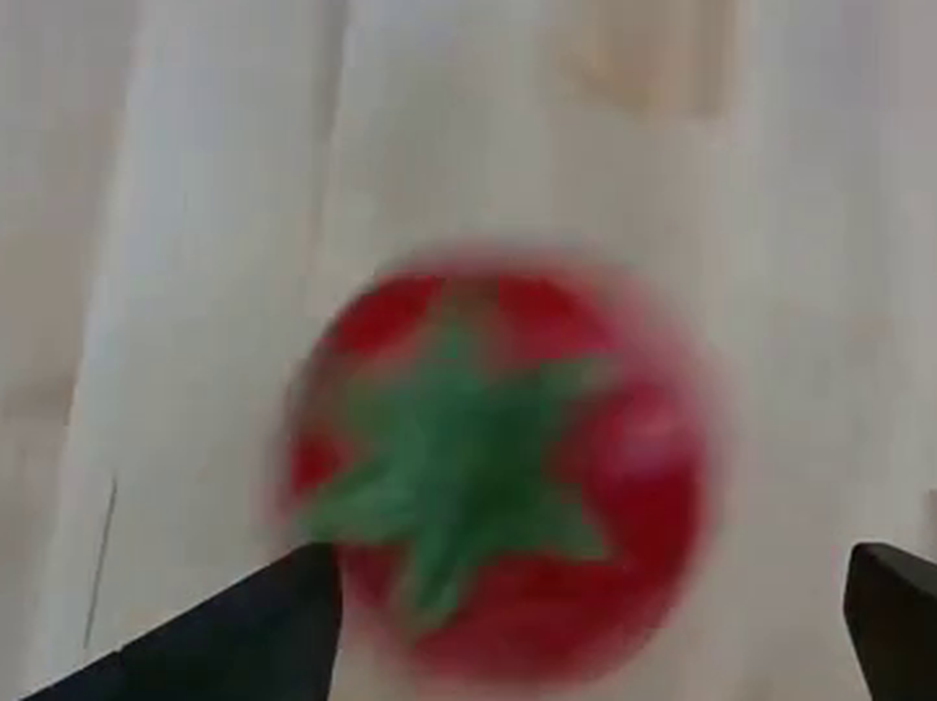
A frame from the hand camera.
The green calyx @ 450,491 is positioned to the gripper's left.
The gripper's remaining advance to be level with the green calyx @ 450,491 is 10mm.
